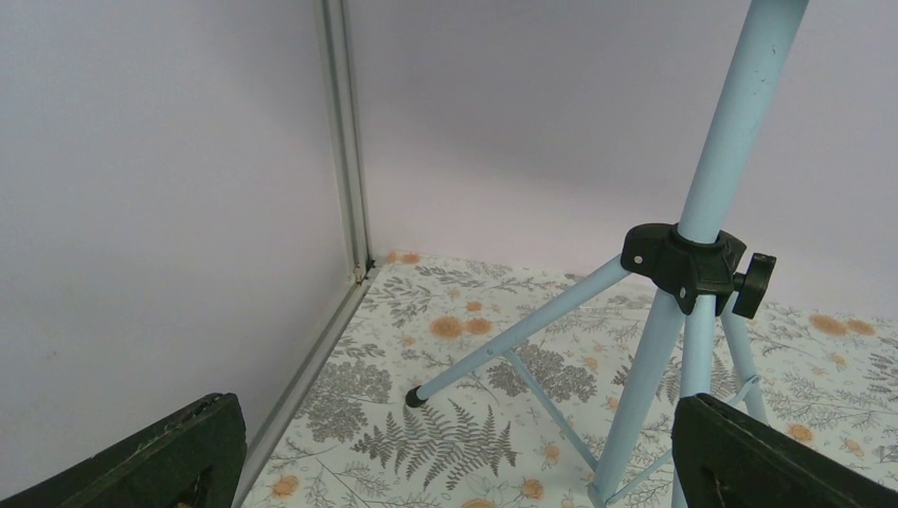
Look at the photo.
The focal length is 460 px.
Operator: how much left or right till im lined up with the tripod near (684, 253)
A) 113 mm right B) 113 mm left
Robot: A) 113 mm right
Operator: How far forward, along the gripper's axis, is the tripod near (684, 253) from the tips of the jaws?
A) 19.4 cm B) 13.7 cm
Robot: B) 13.7 cm
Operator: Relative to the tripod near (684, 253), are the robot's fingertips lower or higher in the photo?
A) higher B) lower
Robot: B) lower
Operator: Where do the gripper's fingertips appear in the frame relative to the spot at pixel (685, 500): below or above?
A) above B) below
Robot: A) above
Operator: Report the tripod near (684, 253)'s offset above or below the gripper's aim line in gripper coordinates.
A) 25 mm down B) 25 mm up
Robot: A) 25 mm down
